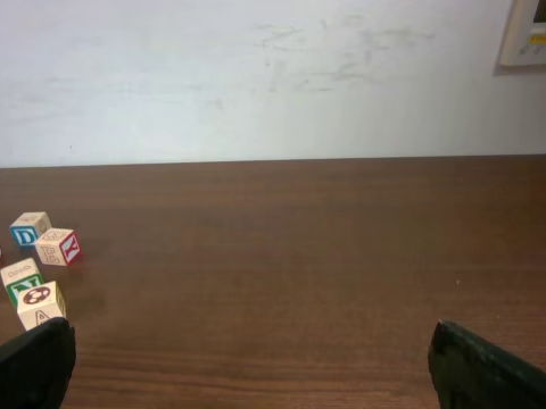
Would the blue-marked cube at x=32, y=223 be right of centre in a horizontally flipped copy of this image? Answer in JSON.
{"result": "yes"}
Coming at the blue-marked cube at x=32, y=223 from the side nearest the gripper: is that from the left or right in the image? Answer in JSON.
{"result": "right"}
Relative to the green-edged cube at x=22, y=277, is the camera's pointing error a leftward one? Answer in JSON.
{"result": "no"}
